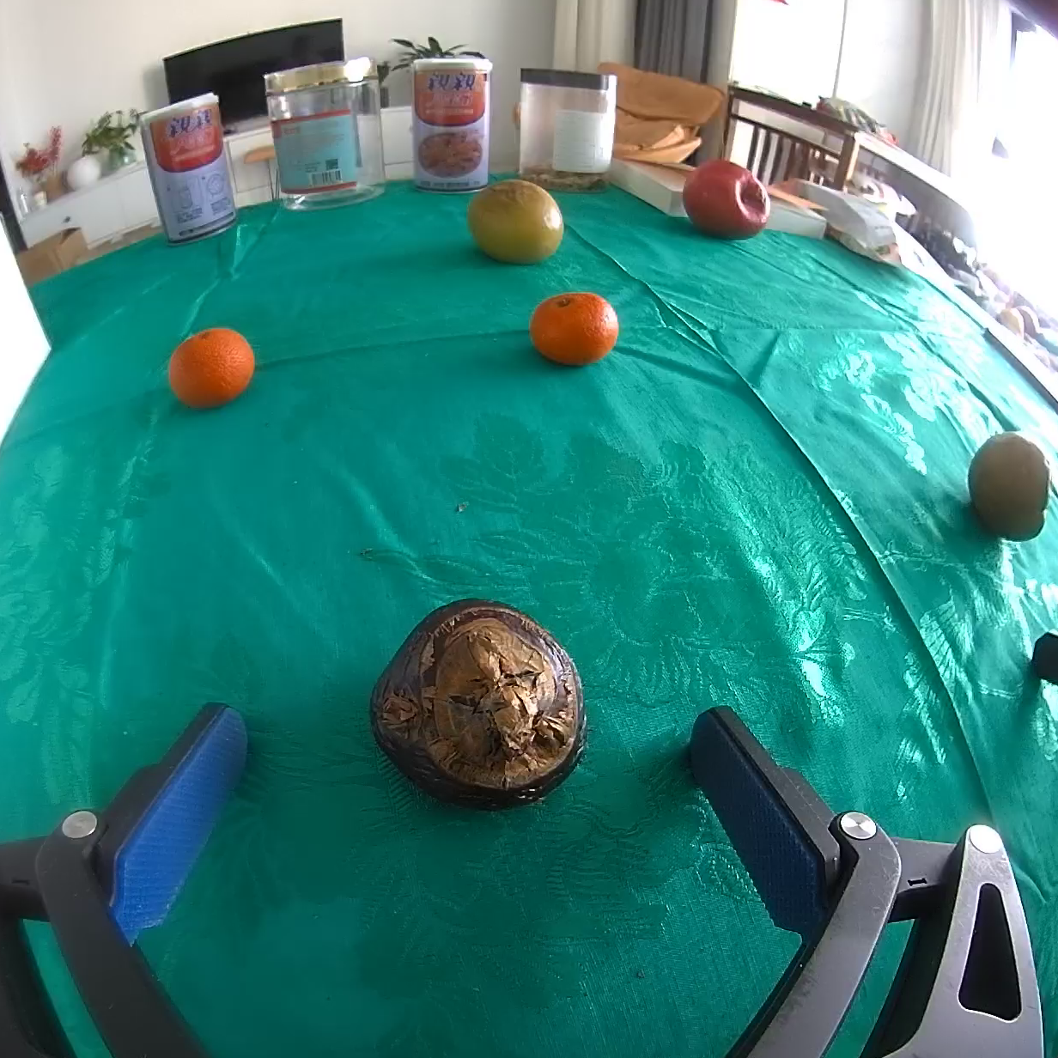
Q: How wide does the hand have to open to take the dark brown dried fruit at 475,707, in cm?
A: 4.0 cm wide.
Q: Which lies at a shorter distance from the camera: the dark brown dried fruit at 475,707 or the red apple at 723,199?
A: Pretty sure it's the dark brown dried fruit.
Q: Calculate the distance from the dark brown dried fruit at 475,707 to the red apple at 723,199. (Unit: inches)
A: Approximately 15.6 in.
